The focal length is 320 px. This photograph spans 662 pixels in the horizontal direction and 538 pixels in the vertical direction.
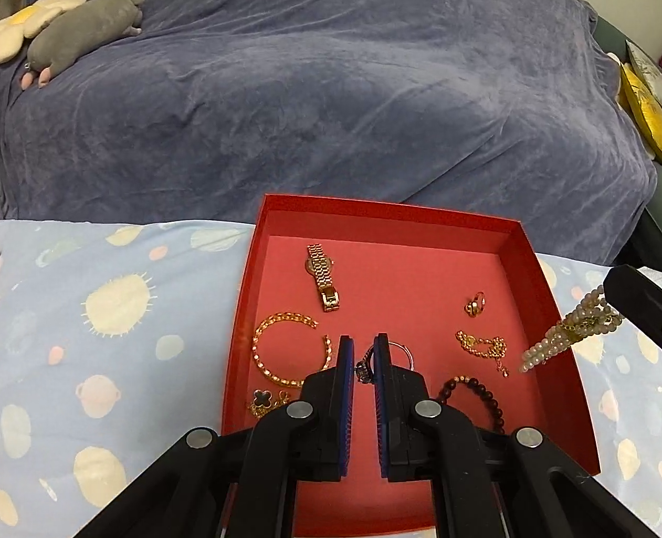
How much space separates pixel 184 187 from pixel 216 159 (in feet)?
0.39

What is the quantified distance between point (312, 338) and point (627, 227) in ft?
3.67

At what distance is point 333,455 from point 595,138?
1.04 meters

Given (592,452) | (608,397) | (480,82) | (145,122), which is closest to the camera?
(592,452)

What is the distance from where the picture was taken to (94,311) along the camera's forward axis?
0.22 metres

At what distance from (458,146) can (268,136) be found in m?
0.41

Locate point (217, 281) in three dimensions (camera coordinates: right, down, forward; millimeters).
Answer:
(-94, 11, 258)

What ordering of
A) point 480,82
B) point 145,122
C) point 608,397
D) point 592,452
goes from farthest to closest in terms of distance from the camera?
point 480,82
point 145,122
point 608,397
point 592,452

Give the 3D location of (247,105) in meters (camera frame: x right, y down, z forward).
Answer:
(-0.176, -0.326, 0.584)

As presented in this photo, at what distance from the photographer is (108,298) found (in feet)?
0.75

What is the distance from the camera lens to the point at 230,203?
720 millimetres

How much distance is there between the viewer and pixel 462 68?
71.3 cm

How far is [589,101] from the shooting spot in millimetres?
742

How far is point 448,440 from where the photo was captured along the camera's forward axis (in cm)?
6.4

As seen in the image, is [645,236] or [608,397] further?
[645,236]

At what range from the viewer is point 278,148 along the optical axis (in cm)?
64.3

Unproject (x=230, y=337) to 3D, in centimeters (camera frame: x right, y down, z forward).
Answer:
(-7.6, 5.0, 23.1)

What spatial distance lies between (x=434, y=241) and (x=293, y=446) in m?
0.26

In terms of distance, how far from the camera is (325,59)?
60.2cm

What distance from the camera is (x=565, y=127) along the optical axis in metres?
0.64

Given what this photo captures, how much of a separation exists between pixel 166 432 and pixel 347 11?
1023 millimetres

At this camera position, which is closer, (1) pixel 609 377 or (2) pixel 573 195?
(1) pixel 609 377

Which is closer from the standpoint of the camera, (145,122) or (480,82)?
(145,122)
